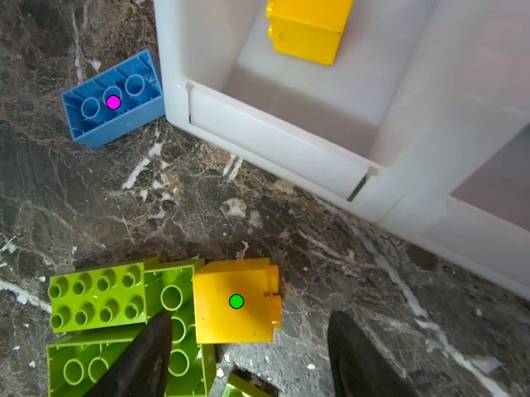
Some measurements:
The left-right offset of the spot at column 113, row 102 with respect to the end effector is 8 cm to the left.
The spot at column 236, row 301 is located 3 cm from the end effector's fingertips.
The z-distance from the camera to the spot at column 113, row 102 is 16 cm.
